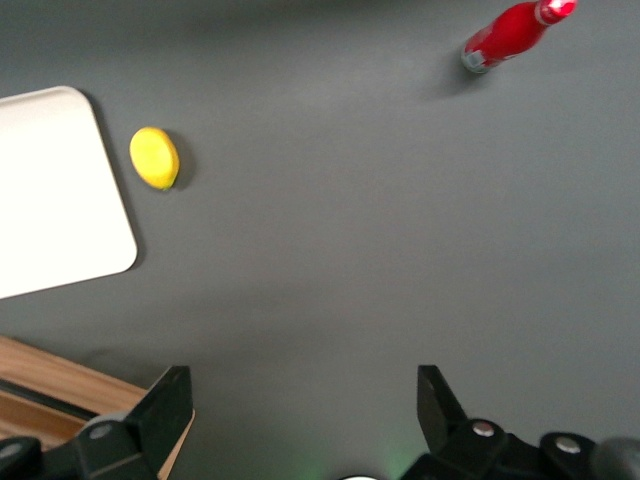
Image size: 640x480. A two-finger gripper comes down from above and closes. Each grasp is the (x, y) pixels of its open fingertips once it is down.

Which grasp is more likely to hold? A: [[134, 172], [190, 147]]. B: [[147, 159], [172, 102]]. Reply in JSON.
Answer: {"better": "A", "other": "finger_hits_object"}

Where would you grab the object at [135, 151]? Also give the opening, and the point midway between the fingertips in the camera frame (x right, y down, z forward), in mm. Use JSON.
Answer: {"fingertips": [[147, 184], [171, 128]], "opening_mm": 89, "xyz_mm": [-236, -120, 547]}

